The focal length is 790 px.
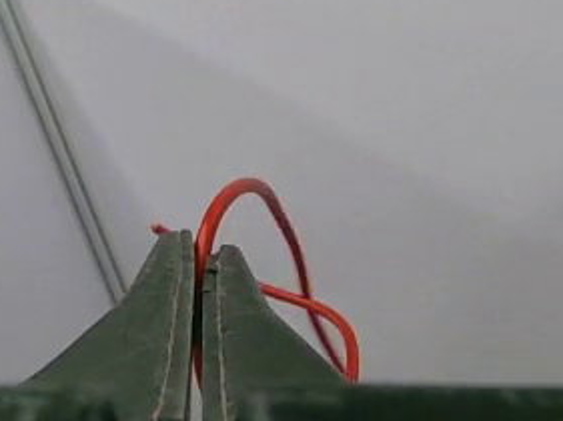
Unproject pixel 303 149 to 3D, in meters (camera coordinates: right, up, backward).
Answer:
(0.024, 0.072, -0.921)

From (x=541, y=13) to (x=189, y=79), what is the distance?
1.413 ft

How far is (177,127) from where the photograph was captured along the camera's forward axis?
3.323 feet

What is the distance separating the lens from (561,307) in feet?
2.805

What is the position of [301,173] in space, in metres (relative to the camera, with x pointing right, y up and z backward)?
(0.022, 0.045, -0.942)

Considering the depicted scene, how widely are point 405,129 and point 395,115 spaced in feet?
0.061

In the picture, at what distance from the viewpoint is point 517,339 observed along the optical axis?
35.38 inches

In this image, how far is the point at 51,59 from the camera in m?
1.089

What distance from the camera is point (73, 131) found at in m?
1.128

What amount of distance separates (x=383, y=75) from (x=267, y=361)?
2.496ft

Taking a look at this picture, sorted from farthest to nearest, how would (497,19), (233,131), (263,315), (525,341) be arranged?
1. (233,131)
2. (525,341)
3. (497,19)
4. (263,315)

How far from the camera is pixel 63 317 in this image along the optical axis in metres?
1.141

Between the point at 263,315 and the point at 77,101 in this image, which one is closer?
the point at 263,315

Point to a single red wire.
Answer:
(249,183)

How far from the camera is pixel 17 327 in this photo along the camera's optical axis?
1.076 meters

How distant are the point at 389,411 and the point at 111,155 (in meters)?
1.101

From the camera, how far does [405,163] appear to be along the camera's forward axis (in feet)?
2.840

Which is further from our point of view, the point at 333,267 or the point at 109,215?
the point at 109,215
